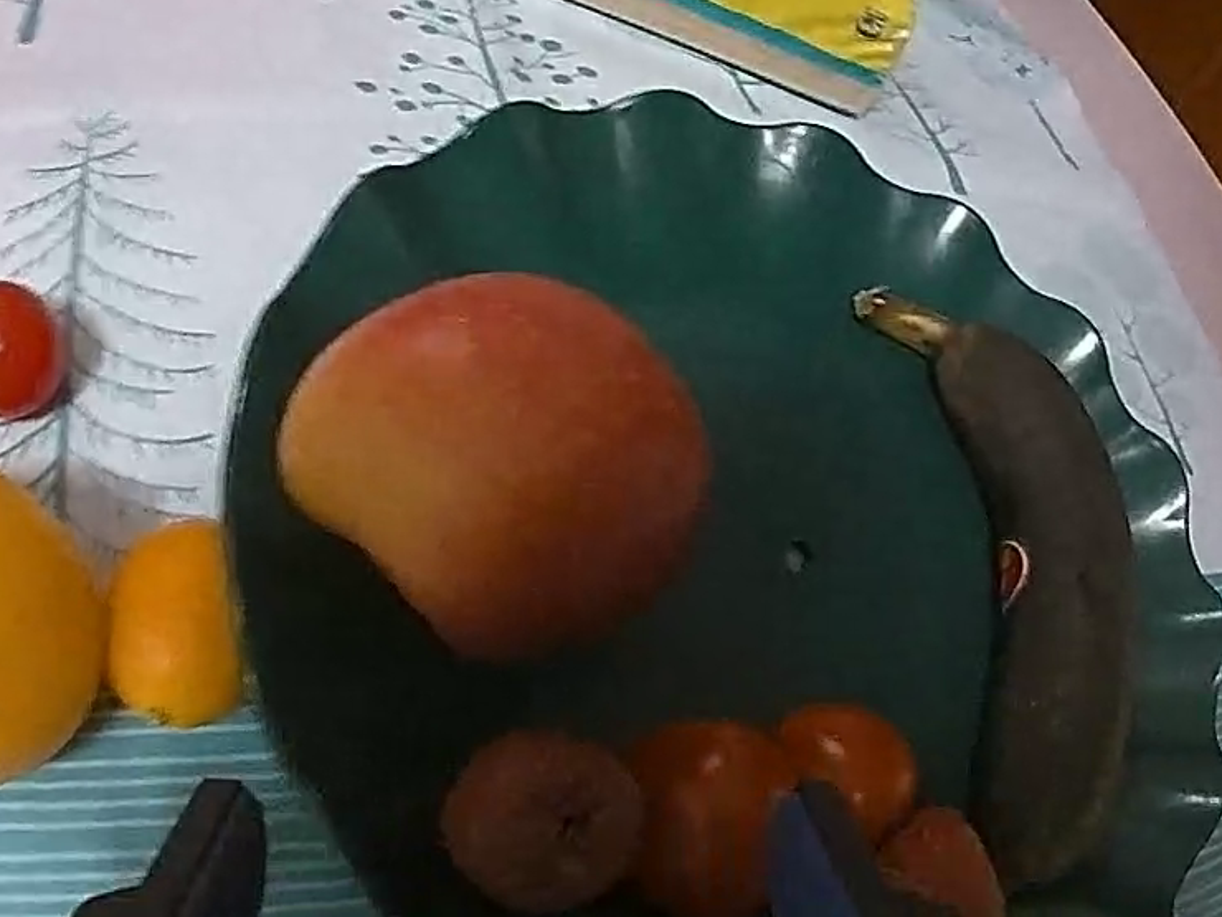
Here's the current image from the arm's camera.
> Could a parallel gripper set to 0.6in close around the dark brown wrinkled fruit near (542, 808)?
a. No b. Yes
a
